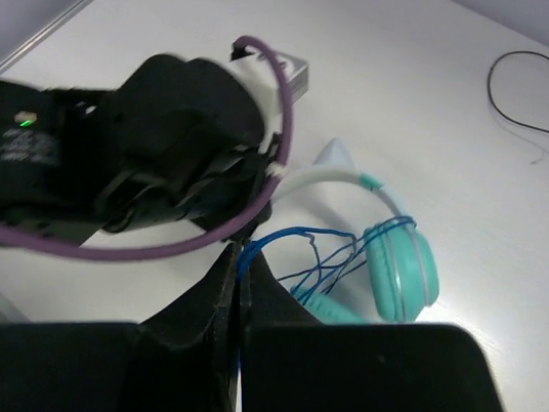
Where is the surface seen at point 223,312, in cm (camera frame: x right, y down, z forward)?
(-1.0, 2.2, 8.3)

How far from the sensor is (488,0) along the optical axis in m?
0.588

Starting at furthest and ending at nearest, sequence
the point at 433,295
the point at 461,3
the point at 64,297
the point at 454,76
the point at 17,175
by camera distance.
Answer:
the point at 461,3
the point at 454,76
the point at 64,297
the point at 433,295
the point at 17,175

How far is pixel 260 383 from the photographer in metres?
0.031

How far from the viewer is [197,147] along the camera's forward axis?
203 mm

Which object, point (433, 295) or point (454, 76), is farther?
point (454, 76)

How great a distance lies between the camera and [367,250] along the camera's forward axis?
360 millimetres

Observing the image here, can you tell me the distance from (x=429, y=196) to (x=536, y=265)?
13.6cm

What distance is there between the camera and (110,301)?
43.1cm

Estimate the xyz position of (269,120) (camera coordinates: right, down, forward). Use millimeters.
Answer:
(-3, -57, 270)

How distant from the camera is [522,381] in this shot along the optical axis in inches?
16.32

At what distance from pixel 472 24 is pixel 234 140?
0.555m

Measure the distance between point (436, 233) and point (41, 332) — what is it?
48.5cm

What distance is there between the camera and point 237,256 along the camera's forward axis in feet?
0.407

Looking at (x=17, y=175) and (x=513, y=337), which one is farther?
(x=513, y=337)

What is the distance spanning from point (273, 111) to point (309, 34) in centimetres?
35.9

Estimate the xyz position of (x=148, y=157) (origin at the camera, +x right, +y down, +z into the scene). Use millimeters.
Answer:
(-64, -25, 200)

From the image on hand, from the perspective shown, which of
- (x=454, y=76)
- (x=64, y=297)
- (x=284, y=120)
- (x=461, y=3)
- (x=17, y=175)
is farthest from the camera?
(x=461, y=3)

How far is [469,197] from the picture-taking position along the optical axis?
0.491 metres

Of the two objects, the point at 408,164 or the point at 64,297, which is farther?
the point at 408,164

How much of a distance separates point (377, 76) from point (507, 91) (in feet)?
0.574

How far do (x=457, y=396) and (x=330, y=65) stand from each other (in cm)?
57.3

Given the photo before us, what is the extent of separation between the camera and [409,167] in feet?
1.652
